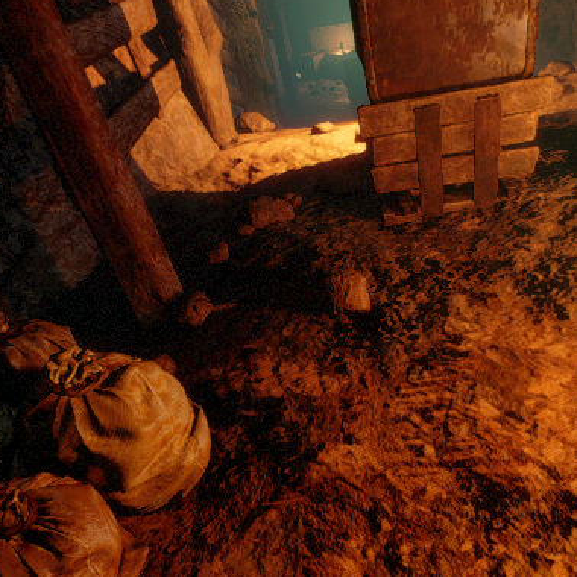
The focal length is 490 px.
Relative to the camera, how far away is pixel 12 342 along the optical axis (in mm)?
2199

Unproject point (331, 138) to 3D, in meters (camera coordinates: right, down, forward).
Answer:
(0.44, -1.46, 4.62)

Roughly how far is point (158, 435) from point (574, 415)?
1.63 metres

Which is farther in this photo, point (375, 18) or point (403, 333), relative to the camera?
point (375, 18)

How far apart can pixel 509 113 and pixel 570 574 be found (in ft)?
7.94

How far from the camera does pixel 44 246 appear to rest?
3.39m

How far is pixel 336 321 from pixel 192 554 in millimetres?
1196

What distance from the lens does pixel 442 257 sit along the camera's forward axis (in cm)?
288

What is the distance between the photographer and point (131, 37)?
11.9 feet

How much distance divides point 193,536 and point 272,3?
16601 millimetres

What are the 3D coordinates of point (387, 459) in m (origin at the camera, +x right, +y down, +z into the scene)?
(0.42, 0.70, 2.00)

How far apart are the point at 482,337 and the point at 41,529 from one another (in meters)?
1.85

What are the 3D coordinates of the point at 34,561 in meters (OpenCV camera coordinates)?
(-0.66, 0.72, 1.46)

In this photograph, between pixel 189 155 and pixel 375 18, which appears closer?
pixel 375 18

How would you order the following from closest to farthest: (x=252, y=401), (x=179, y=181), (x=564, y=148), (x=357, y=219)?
(x=252, y=401) < (x=357, y=219) < (x=564, y=148) < (x=179, y=181)

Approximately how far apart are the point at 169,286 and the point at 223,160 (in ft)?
6.92

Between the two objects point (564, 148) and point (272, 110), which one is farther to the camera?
point (272, 110)

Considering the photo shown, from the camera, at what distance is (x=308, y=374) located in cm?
236

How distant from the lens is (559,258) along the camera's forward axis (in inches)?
100

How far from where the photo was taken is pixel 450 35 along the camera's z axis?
8.67 feet

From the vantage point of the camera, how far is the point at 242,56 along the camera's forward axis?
299 inches

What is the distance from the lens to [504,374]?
2111 millimetres

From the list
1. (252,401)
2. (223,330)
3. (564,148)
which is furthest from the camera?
(564,148)
